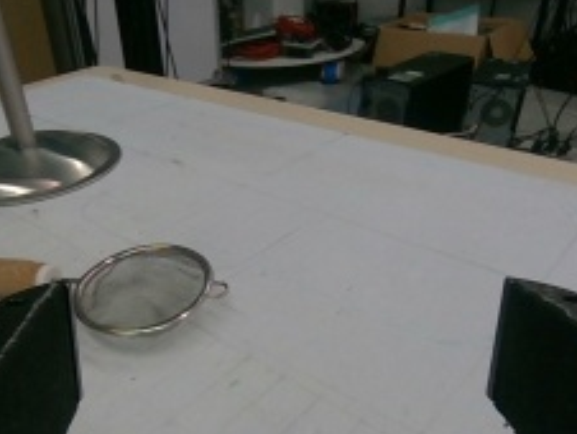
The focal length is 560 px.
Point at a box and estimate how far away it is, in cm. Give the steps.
Position in the image: (404, 42)
Opposite edges: (375, 41), (526, 37)
Size in the image = √((526 − 375)² + (41 − 37)²) = 151 px
Actual size ≈ 67.9 cm
Depth = focal length × actual size / size in the image = 560 × 67.9 / 151 = 251.8 cm
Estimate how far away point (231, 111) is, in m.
0.543
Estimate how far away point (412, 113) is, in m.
1.671
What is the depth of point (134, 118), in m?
0.545
